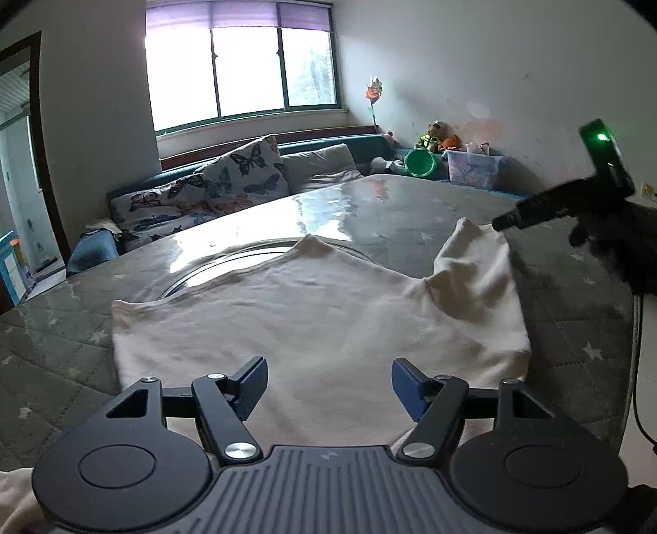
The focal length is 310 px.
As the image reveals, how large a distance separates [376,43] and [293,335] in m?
3.19

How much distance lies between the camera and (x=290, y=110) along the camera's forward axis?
2.74 m

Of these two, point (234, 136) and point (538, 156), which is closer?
point (538, 156)

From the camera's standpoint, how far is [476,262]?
1.058 feet

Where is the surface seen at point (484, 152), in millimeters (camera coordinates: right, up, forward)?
(1075, 974, 1802)

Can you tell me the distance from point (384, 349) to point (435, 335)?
42mm

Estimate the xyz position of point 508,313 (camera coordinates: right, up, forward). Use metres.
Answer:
(0.150, -0.019, 0.228)

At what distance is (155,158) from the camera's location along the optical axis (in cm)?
163.4

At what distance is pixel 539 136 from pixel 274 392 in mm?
2339

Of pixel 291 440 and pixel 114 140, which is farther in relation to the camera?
pixel 114 140

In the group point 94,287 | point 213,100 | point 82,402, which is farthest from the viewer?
point 213,100

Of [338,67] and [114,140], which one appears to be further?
[338,67]

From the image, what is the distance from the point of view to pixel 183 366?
0.749 ft

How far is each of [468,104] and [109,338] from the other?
2.60 meters

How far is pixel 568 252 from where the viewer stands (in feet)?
1.15

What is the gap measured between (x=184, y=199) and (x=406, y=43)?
2313 millimetres

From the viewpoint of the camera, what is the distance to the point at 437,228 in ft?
1.46

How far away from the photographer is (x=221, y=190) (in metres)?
1.73

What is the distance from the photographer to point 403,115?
245.2cm

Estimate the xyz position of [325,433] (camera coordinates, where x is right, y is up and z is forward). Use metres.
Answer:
(-0.004, -0.083, 0.164)

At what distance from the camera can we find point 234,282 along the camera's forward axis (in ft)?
1.14

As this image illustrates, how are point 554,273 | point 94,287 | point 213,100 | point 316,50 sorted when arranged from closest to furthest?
point 554,273
point 94,287
point 213,100
point 316,50

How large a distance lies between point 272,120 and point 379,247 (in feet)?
8.95
